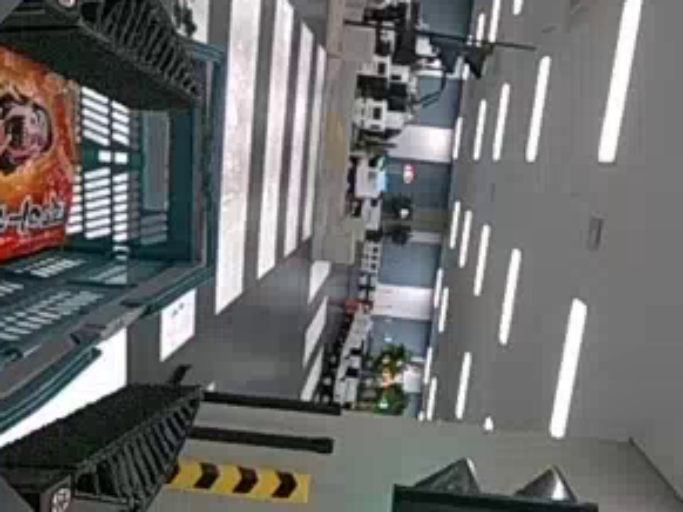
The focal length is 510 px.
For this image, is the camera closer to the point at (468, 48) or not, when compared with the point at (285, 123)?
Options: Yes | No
No
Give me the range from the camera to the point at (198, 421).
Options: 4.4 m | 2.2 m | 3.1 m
3.1 m
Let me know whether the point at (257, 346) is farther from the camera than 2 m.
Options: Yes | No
Yes
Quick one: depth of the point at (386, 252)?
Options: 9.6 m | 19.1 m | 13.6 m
13.6 m
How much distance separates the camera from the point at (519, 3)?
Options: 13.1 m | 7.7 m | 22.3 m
7.7 m
